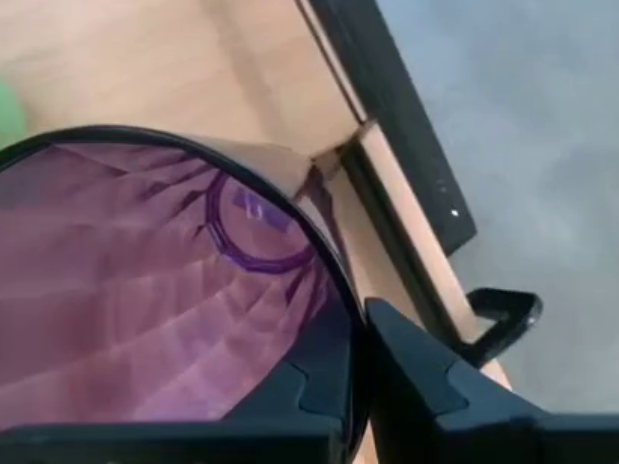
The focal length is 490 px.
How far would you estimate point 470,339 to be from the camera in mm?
408

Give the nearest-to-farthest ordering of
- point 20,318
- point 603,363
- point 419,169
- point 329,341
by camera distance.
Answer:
point 329,341 → point 20,318 → point 419,169 → point 603,363

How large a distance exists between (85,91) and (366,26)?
0.62 m

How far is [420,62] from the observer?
131.8cm

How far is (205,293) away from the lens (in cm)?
15.5

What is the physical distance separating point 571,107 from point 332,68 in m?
1.29

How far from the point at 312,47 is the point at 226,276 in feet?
0.58

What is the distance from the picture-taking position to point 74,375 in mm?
132

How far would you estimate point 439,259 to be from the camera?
42.0 centimetres

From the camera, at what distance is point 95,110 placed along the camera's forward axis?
275mm

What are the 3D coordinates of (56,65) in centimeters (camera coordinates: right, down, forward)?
(-14.3, -9.4, 27.6)

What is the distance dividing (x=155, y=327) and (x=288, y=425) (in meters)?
0.12

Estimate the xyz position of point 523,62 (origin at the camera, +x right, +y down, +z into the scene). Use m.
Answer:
(0.593, -0.469, 1.337)

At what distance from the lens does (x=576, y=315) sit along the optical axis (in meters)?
1.28

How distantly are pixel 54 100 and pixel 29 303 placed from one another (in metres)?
0.19

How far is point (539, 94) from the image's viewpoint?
1331 mm

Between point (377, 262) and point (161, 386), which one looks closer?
point (161, 386)

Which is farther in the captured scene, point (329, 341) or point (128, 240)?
point (128, 240)

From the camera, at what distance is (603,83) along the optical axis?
53.04 inches

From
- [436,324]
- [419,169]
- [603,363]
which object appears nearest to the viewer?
[436,324]

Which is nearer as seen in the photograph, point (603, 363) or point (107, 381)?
point (107, 381)

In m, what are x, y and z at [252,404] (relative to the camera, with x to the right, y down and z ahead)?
(-0.007, 0.022, 0.061)

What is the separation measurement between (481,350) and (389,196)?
0.15 metres
